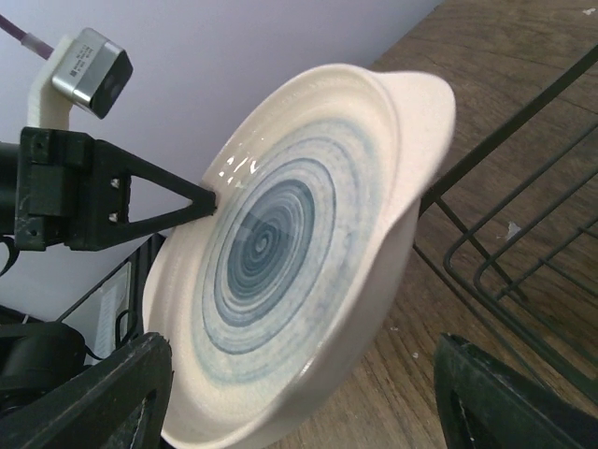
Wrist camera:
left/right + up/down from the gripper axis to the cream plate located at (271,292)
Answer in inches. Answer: 1 inch left, then 1 inch down
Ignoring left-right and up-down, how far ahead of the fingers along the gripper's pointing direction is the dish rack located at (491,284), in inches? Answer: 6 inches
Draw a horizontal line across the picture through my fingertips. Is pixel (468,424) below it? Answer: yes
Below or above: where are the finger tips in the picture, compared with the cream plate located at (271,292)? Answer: below
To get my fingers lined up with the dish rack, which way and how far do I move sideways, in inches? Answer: 5 inches right
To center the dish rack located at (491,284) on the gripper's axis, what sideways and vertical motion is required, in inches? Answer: 5 inches right; 3 inches down
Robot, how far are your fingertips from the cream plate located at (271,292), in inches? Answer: 3 inches
